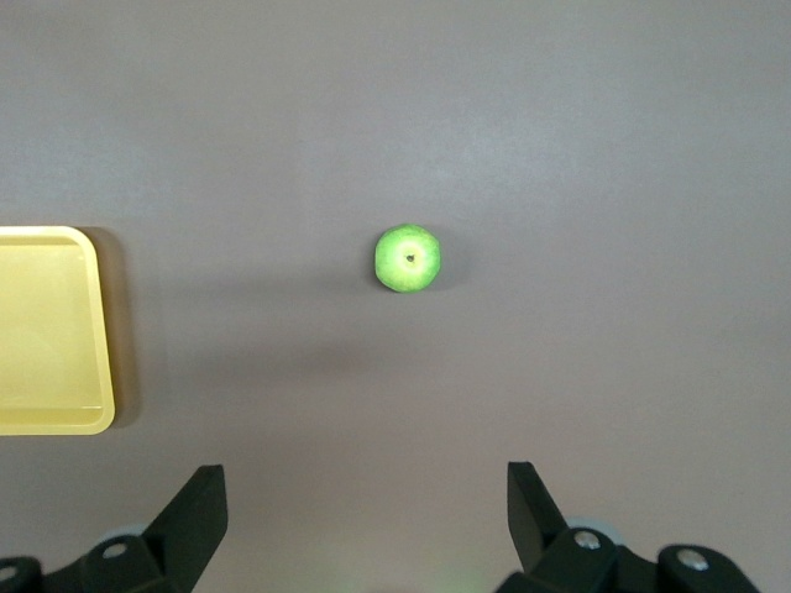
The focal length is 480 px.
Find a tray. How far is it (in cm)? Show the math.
Position in the image: (50, 328)
Edge pixels: (58, 226), (58, 434)
Size in pixels = 434 - 226 = 208 px
True size ≈ 26.6 cm
Distance from the camera = focal length · true size / size in pixels = 480 · 26.6 / 208 = 61.4 cm
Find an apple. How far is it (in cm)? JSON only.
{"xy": [408, 260], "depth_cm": 52.4}
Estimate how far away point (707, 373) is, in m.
0.610
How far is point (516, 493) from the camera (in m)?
0.138
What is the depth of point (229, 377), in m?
0.620
